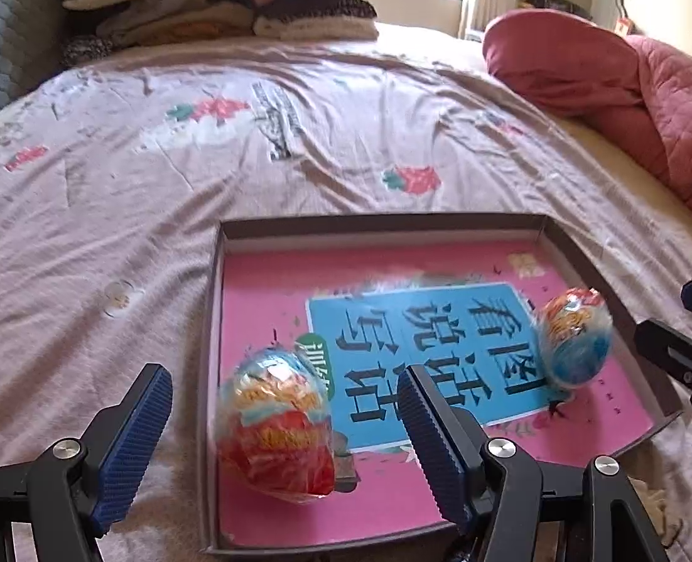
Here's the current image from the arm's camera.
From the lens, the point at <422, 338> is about 25.2cm away.
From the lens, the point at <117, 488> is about 6.5cm away.
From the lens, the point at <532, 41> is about 67.2cm away.
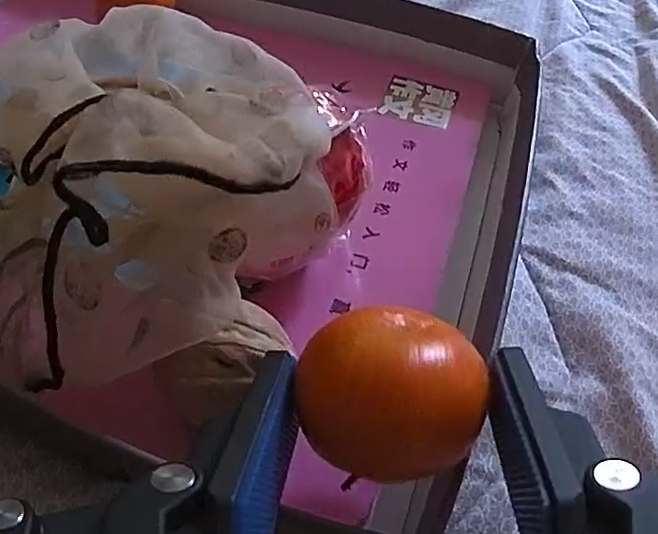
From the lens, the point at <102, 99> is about 10.9cm away.
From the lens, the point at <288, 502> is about 13.4cm away.
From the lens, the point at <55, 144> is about 10.6cm away.
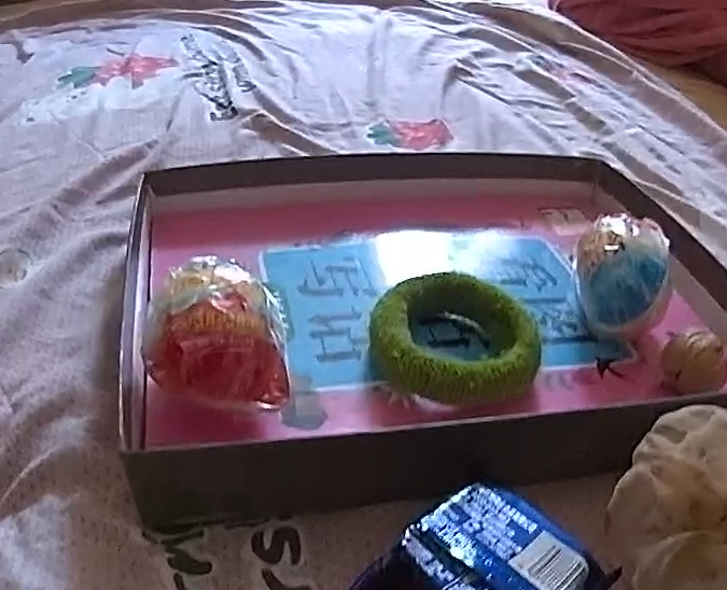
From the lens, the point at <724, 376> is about 26.7cm away.
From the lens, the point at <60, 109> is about 51.9cm away.
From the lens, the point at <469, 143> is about 50.8cm away.
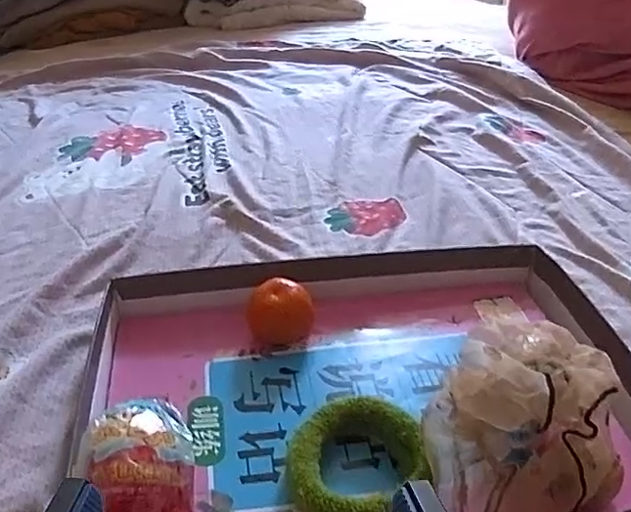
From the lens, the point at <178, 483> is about 23.7cm away.
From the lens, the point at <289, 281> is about 37.3cm away.
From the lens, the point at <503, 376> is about 23.4cm away.
